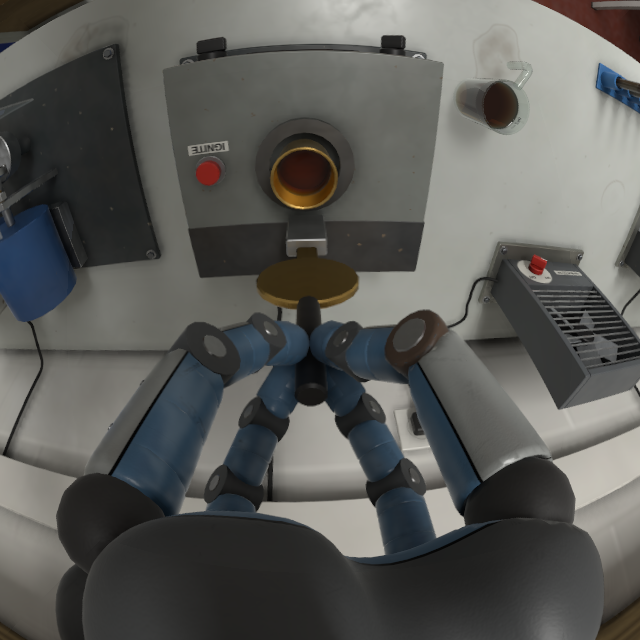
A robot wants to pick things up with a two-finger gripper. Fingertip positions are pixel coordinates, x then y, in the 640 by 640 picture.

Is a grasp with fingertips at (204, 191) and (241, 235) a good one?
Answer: No

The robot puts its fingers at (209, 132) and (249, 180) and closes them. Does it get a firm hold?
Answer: No

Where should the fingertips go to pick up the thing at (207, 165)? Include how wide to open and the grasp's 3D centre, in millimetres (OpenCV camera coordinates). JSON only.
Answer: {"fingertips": [[195, 155], [227, 184]], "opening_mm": 48, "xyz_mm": [-114, -157, 300]}

